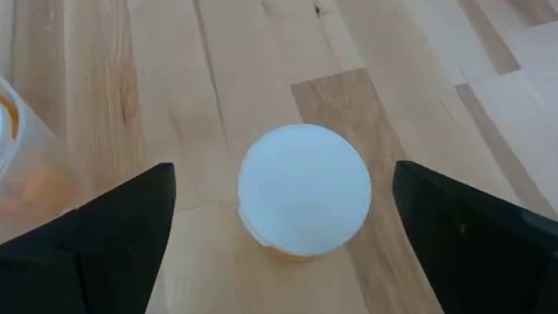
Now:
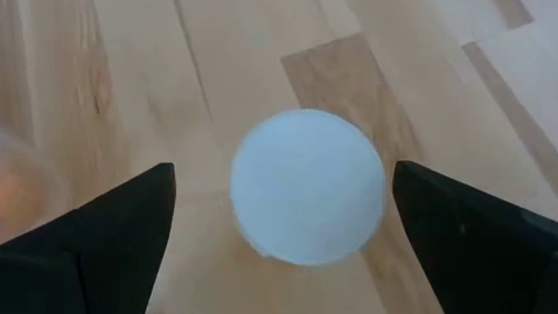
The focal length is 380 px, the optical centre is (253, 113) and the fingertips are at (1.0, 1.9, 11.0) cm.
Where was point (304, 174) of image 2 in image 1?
[303, 177]
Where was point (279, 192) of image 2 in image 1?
[282, 191]
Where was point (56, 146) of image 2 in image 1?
[84, 146]
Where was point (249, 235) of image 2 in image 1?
[255, 225]
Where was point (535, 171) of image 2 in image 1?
[514, 198]
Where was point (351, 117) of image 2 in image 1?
[349, 138]
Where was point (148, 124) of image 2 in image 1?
[168, 133]
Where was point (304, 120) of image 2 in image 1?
[304, 133]
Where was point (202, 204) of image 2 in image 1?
[214, 209]
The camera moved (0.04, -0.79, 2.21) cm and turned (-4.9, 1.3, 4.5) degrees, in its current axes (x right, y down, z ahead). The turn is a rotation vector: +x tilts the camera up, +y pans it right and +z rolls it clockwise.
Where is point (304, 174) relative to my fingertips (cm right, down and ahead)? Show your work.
Same point in image 1: (303, 177)
Lens distortion: small
With the camera's turn undone = (303, 177) rotated by (4.9, -1.3, -4.5) degrees = (297, 140)
Parallax in y = 140 - 174 = -34 px
Pixels from centre = 140 - 113 = 27 px
Depth = (focal length * move down - pixels from centre * move ahead) / parallax = (380 * (-0.79) - 27 * 2.21) / (-34) = (-300.2 - 59.67) / (-34) = -359.87 / (-34) = 10.6 cm
Right of the camera = (x - centre x) * depth / focal length = (304 - 253) * 10.6 / 380 = 1.4 cm
Down from the camera = (y - centre y) * depth / focal length = (174 - 113) * 10.6 / 380 = 1.7 cm
From the fingertips = (right, down, depth) - fingertips = (1.4, 1.7, 10.6) - (1.0, 1.9, 11.0) = (0.4, -0.2, -0.4) cm
Between the fingers? yes
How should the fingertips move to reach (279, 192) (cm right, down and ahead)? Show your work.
Same point in image 1: (282, 191)
Lens distortion: small
With the camera's turn undone = (282, 191) rotated by (4.9, -1.3, -4.5) degrees = (278, 155)
Parallax in y = 155 - 192 = -37 px
Pixels from centre = 155 - 113 = 42 px
Depth = (focal length * move down - pixels from centre * move ahead) / parallax = (380 * (-0.79) - 42 * 2.21) / (-37) = (-300.2 - 92.82) / (-37) = -393.02 / (-37) = 10.6 cm
Right of the camera = (x - centre x) * depth / focal length = (279 - 253) * 10.6 / 380 = 0.7 cm
Down from the camera = (y - centre y) * depth / focal length = (192 - 113) * 10.6 / 380 = 2.2 cm
From the fingertips = (right, down, depth) - fingertips = (0.7, 2.2, 10.6) - (1.0, 1.9, 11.0) = (-0.3, 0.3, -0.4) cm
Between the fingers? yes
